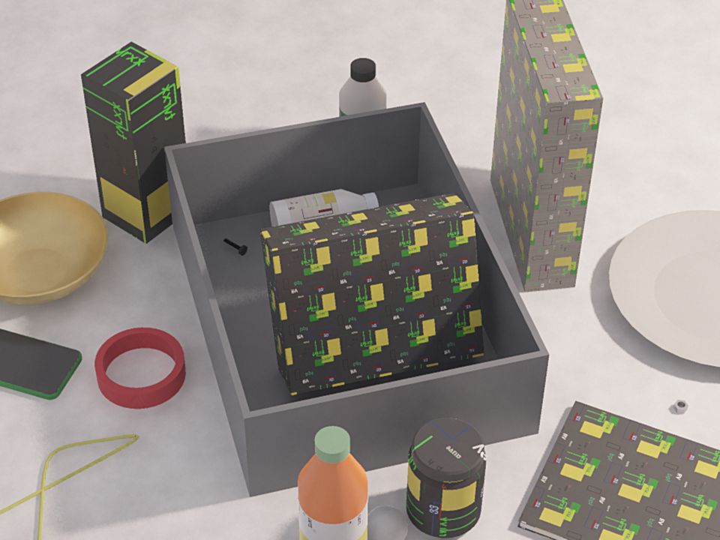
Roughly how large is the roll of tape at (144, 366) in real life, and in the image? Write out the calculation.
True size: about 9.1 cm
Opposite edges: (96, 373), (184, 362)
Size in the image = sqrt((184 - 96)^2 + (373 - 362)^2) = 89 px
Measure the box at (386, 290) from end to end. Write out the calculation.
True size: about 21.4 cm
Opposite edges: (271, 312), (478, 274)
Size in the image = sqrt((478 - 271)^2 + (312 - 274)^2) = 210 px
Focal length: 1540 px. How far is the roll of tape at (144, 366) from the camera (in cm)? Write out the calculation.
Depth = focal length * true size / size in the image = 1540 * 9.1 / 89 = 157.5 cm
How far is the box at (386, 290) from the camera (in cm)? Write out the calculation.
Depth = focal length * true size / size in the image = 1540 * 21.4 / 210 = 156.9 cm
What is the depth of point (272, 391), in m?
1.600
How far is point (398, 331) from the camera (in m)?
1.570
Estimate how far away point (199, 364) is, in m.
1.630
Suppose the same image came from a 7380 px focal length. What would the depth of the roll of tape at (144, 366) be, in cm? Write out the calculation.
Depth = focal length * true size / size in the image = 7380 * 9.1 / 89 = 754.6 cm
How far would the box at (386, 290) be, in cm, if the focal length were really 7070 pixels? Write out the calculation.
Depth = focal length * true size / size in the image = 7070 * 21.4 / 210 = 720.5 cm
